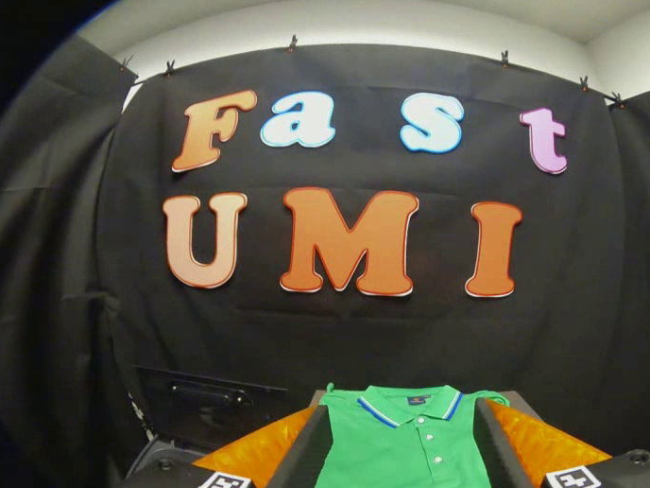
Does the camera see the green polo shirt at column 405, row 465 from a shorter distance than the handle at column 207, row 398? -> Yes.
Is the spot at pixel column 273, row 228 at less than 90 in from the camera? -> Yes.
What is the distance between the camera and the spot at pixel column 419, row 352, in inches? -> 32.1 in.
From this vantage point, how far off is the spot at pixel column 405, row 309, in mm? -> 827 mm.
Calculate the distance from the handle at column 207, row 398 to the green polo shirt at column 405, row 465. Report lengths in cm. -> 44.5 cm.
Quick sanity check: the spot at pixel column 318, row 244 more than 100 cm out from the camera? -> No.
